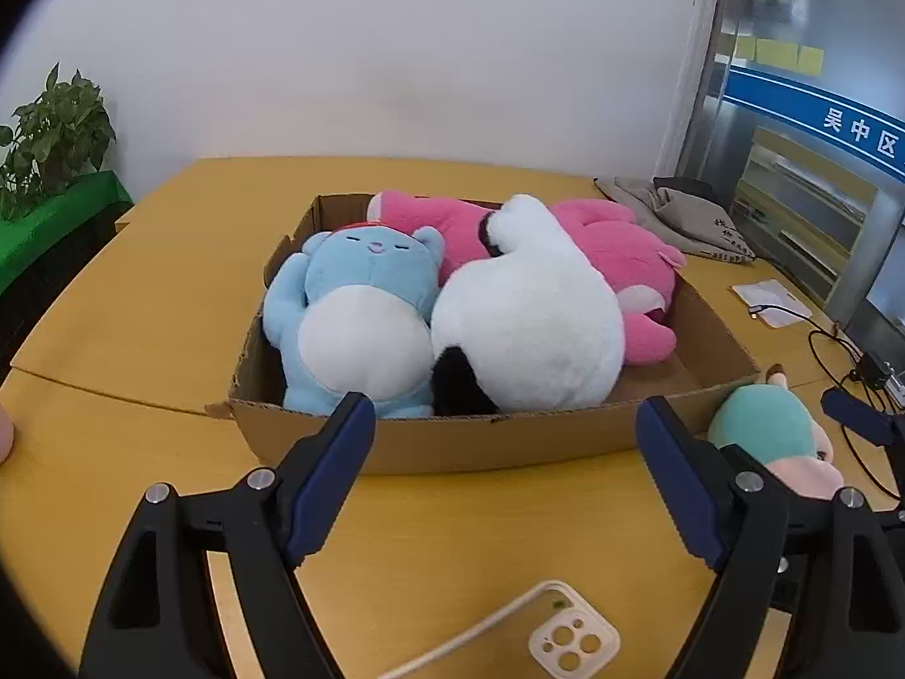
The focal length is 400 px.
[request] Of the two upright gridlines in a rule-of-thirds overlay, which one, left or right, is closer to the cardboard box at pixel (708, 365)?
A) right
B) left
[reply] A)
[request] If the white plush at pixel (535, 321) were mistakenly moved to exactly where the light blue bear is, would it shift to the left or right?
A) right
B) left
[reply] B)
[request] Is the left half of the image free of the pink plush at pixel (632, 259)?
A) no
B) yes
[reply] B)
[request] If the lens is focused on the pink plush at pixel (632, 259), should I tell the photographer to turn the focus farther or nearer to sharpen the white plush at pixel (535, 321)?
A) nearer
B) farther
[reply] A)
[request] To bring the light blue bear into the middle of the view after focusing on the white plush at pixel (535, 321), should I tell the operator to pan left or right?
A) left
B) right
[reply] A)
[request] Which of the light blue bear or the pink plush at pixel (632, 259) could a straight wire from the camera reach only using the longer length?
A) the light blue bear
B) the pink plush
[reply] B)
